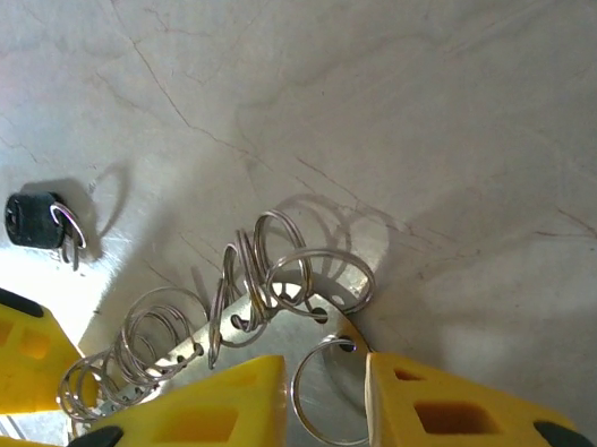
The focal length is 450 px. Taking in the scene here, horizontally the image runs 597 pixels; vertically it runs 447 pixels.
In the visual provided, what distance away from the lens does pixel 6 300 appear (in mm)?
164

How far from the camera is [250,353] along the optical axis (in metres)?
0.122

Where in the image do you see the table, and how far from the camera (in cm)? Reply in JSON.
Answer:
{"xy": [470, 109], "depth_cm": 7.7}

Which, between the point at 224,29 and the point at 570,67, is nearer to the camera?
the point at 570,67

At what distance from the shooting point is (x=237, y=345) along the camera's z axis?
12.4 cm

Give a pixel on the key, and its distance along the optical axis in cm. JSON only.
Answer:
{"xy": [35, 220], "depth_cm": 17.3}

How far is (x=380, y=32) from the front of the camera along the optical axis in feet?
0.274

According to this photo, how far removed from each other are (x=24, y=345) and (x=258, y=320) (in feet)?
0.321

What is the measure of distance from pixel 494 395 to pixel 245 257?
0.067 m

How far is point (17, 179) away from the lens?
18.5 centimetres

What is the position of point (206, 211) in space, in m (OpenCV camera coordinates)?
(-0.025, -0.003, 0.122)

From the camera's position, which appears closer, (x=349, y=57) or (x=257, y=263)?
(x=349, y=57)

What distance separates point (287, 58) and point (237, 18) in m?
0.017

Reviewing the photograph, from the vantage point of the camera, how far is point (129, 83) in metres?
0.130

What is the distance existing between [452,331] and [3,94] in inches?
7.33

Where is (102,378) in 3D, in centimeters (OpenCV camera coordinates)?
(-7.1, 5.6, 16.5)

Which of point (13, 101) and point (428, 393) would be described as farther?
point (13, 101)

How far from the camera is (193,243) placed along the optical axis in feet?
0.420

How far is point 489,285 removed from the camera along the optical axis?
0.081 m
